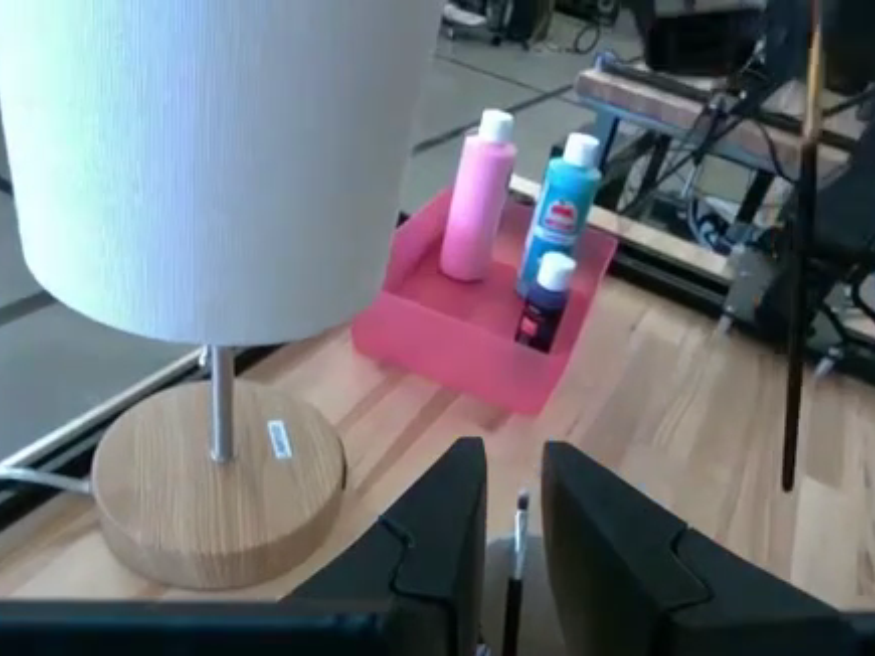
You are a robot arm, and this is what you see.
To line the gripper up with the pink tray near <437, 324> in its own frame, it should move 26 millimeters to the left and 84 millimeters down.
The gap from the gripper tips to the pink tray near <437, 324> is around 391 millimeters.
